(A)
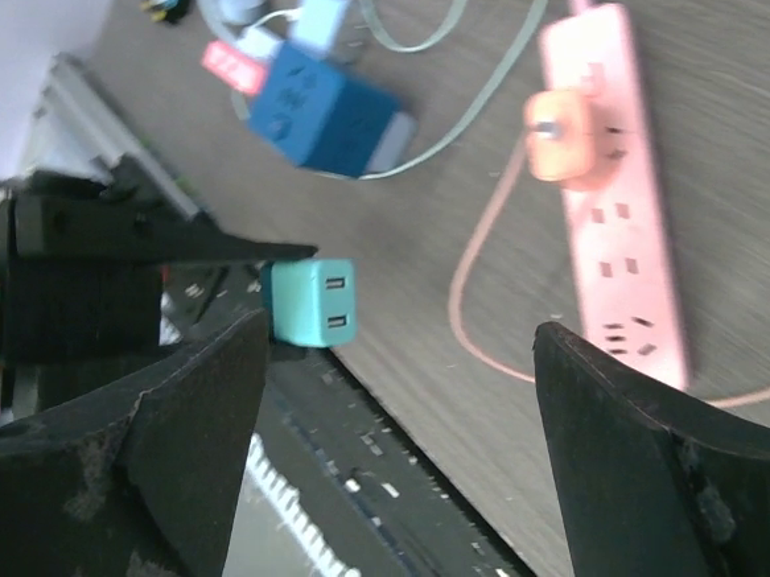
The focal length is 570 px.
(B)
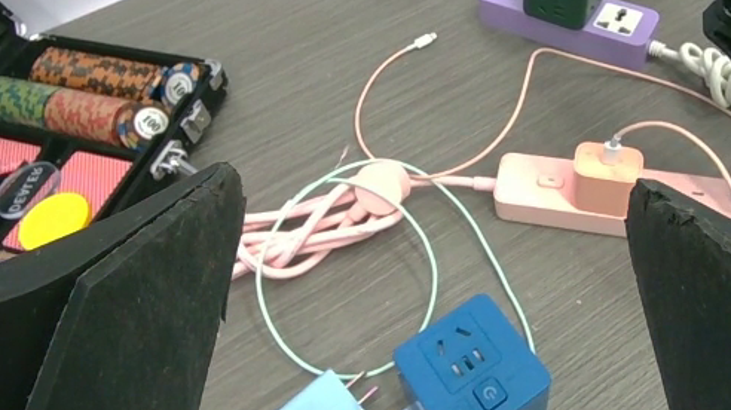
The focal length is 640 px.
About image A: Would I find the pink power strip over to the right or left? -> Right
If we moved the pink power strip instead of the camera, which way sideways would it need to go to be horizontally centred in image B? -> Left
